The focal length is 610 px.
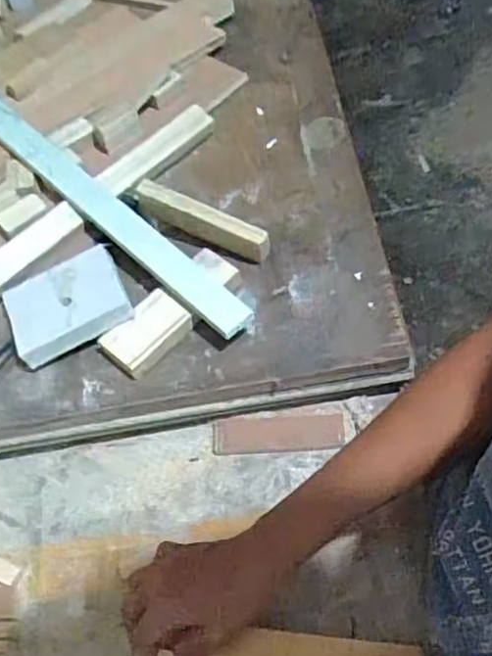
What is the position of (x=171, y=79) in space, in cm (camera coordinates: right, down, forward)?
(-7.8, -26.5, 73.9)

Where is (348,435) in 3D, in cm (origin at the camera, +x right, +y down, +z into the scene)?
(9.2, 9.7, 52.3)

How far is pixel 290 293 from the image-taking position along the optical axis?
56.0cm

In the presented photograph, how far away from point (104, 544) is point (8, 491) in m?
0.109

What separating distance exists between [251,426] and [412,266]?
1284 mm

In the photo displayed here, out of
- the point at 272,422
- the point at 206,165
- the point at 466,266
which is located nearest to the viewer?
the point at 272,422

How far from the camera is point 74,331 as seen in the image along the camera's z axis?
530mm

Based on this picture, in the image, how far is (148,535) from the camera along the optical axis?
498 mm

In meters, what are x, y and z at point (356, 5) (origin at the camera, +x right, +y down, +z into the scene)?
(0.448, -1.224, 2.615)

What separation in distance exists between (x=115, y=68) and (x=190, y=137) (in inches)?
5.36

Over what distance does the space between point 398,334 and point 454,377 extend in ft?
0.502

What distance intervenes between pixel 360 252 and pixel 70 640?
41.8 centimetres

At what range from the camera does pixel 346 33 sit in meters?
2.541

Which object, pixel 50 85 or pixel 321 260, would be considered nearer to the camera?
pixel 321 260

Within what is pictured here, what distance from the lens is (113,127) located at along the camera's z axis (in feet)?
2.219

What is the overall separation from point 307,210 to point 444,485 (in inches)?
13.15

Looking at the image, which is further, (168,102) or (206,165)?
(168,102)

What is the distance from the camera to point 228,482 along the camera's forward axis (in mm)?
518

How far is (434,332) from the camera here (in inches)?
64.26

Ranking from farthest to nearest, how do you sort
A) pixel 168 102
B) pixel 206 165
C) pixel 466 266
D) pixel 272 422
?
pixel 466 266 → pixel 168 102 → pixel 206 165 → pixel 272 422

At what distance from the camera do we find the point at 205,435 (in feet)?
1.782

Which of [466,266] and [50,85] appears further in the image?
[466,266]

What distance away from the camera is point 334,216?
1.978 ft
